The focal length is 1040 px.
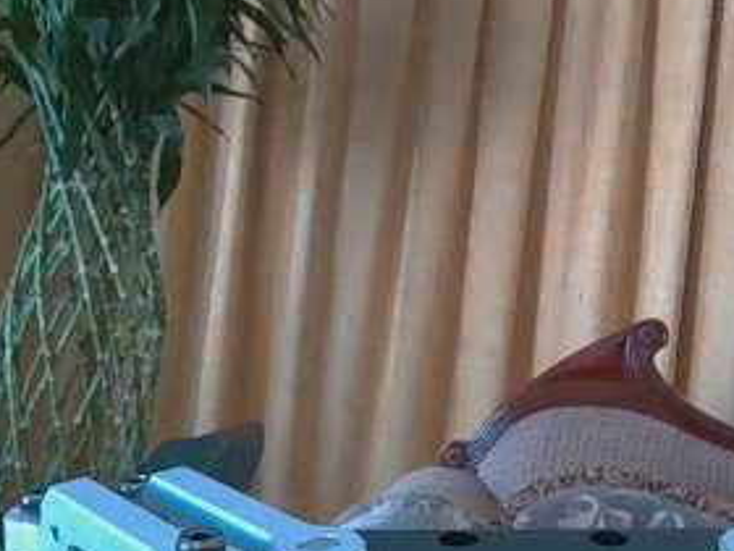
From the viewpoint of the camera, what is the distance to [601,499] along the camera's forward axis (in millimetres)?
1563

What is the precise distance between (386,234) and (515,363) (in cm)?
43.4

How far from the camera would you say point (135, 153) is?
1926 millimetres

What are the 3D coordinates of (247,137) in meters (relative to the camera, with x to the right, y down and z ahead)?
(-0.289, -0.341, 2.559)

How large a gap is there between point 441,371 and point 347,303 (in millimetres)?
281

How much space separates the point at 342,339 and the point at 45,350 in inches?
32.46

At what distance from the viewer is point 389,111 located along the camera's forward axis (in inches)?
97.54

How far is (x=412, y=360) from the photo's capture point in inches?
98.34

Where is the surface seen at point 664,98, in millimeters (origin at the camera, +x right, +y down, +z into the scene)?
(683, -405, 2296)

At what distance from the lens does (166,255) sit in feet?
8.56

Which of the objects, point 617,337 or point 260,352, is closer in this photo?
point 617,337

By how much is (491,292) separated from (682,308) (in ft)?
1.45

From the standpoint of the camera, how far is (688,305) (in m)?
2.30

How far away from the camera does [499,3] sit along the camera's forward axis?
2400 millimetres

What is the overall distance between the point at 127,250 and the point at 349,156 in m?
0.74

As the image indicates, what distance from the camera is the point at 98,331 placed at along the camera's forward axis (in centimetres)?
189.5

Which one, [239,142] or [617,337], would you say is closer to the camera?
[617,337]

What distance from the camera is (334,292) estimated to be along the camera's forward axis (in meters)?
2.53

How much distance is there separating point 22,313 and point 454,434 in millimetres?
1038

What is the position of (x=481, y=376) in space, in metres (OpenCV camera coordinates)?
(0.272, 0.236, 2.443)

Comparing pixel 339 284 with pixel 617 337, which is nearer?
pixel 617 337
